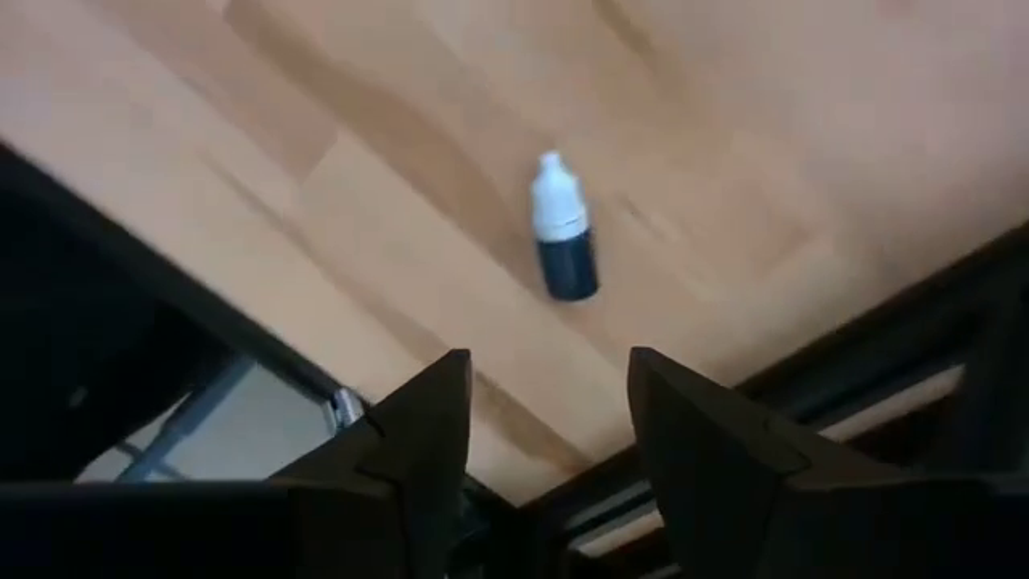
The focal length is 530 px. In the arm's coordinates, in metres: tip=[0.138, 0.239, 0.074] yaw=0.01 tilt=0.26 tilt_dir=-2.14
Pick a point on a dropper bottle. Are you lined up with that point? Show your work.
Dropper bottle: pixel (561, 234)
Going straight down, the gripper lands at: (577, 225)
Error right in the picture ≈ -0.005 m
Error up in the picture ≈ -0.003 m
Picture right, in the arm's axes = (cos(yaw), sin(yaw)) = (cos(0.01), sin(0.01)) = (1.000, 0.010)
Picture up, in the arm's axes = (-sin(yaw), cos(yaw)) = (-0.010, 1.000)
Move = error right × picture right + error up × picture up = -0.005 × (1.000, 0.010) + (-0.003) × (-0.010, 1.000) = (-0.005, -0.003) m
Target = tip + move = (0.138, 0.239) + (-0.005, -0.003) = (0.133, 0.236) m
Length of the move = √((-0.005)² + (-0.003)²) = 0.006 m
Lined up (within 0.02 m)? 0.006 < 0.02, so yes
